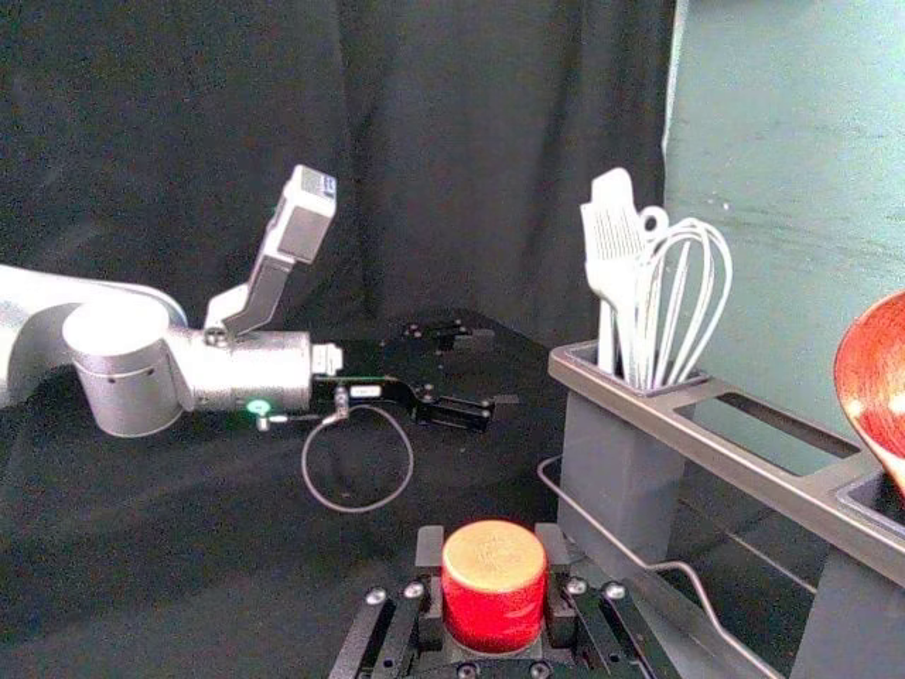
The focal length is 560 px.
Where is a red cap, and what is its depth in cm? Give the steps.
Location: (495, 559)
Endpoints: (443, 587), (543, 587)
Span in pixels = 543 − 443 = 100 px
Real span ≈ 2.4 cm
Depth = focal length × real span ÷ span in pixels = 560 × 2.4 ÷ 100 = 13.4 cm
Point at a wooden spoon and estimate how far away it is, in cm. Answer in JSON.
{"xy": [868, 371], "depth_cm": 20.6}
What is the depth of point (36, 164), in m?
0.658
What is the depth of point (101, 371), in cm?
34.0
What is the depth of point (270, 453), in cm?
50.9
